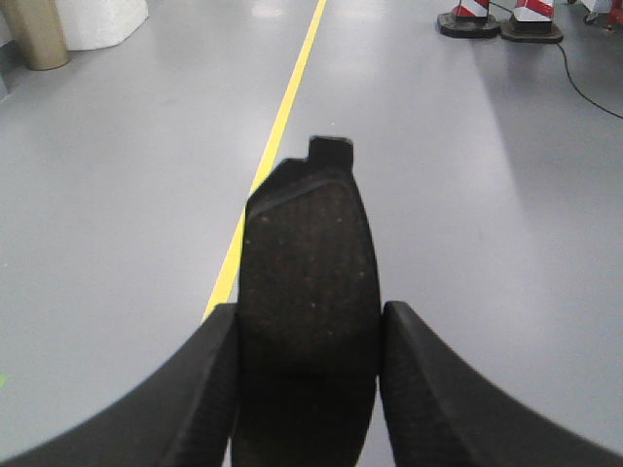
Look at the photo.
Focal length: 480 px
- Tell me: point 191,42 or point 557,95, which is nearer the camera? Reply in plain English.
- Point 557,95.
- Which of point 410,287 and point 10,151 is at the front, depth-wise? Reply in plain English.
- Should be point 410,287.
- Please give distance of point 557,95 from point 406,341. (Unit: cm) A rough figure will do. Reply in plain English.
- Best guess: 272 cm.
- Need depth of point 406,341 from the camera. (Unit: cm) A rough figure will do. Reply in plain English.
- Roughly 9 cm.
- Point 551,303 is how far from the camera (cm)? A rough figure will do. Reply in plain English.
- I'd estimate 144 cm.
